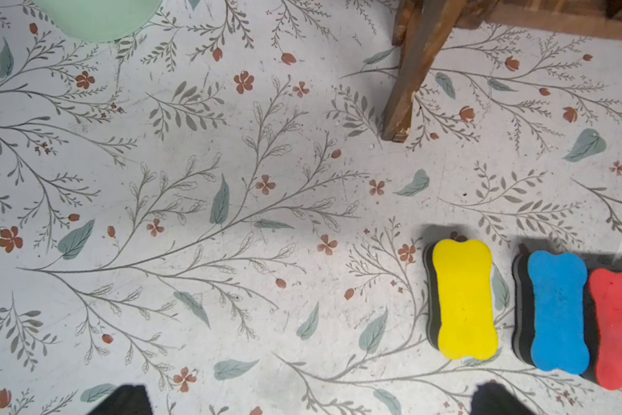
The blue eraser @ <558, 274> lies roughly 20.9 cm from the fingertips.
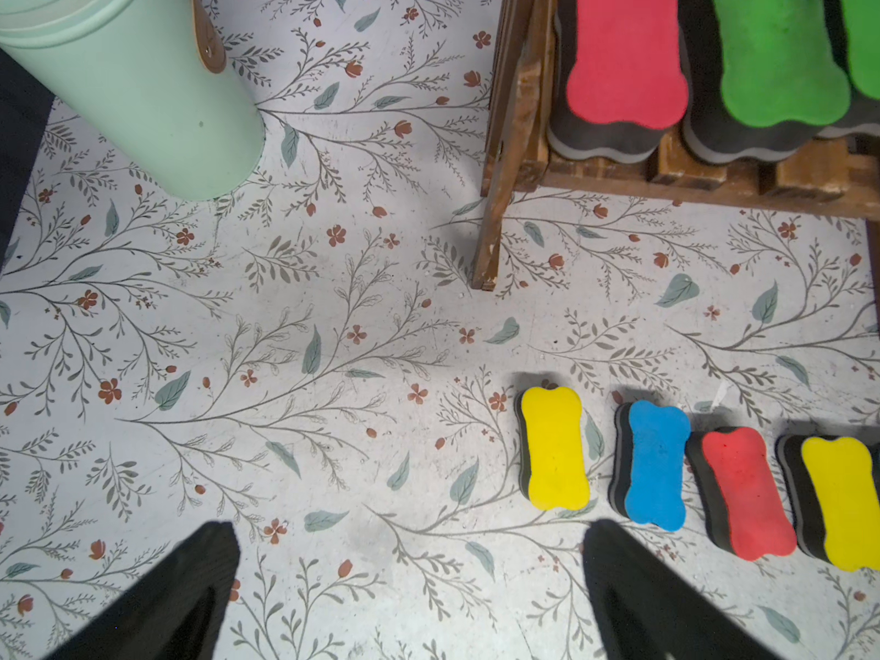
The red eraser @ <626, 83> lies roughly 14.3 cm from the fingertips.
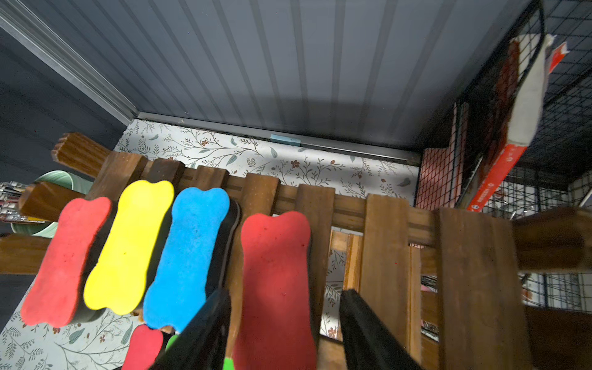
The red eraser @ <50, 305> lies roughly 13.5 cm from the fingertips.
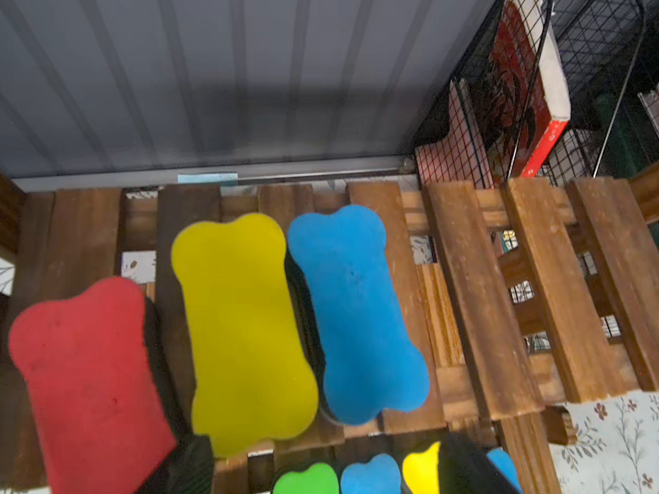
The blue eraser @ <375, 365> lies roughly 2.9 cm from the fingertips.
